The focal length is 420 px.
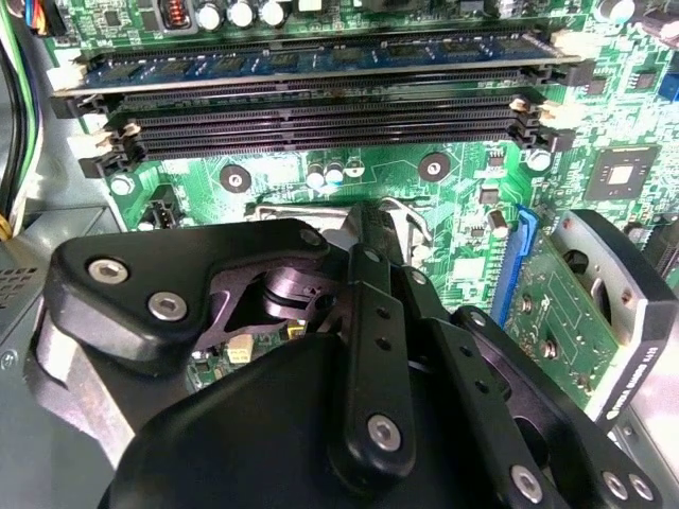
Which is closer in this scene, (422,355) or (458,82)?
(422,355)

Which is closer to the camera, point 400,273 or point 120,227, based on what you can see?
point 400,273

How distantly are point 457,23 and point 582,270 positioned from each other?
0.09m

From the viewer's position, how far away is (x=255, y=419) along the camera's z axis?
0.06m

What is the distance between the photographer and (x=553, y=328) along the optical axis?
5.90 inches

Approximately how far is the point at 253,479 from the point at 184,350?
0.95 inches

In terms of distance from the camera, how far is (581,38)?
11.0 centimetres

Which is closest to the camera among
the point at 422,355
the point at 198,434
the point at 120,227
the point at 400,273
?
the point at 198,434

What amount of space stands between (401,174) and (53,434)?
15.1 cm

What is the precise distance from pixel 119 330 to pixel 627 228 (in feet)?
0.62

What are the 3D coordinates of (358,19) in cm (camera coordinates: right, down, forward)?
(0.6, -7.1, 12.7)

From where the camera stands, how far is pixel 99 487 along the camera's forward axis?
0.524 feet

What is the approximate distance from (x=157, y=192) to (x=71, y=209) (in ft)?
0.16

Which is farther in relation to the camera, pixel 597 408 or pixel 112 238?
pixel 597 408

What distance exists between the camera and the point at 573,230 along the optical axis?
0.14 metres

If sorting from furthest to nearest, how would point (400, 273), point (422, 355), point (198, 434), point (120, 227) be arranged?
point (120, 227)
point (400, 273)
point (422, 355)
point (198, 434)

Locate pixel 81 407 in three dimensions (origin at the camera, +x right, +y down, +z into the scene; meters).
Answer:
(-0.044, 0.026, 0.070)

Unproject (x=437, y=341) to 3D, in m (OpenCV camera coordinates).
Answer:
(0.022, 0.020, 0.094)

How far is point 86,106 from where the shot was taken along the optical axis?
12.6 cm

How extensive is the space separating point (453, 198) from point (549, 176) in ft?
0.12

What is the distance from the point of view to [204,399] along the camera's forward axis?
0.208ft

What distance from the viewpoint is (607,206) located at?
170mm

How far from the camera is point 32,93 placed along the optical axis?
13.6 cm
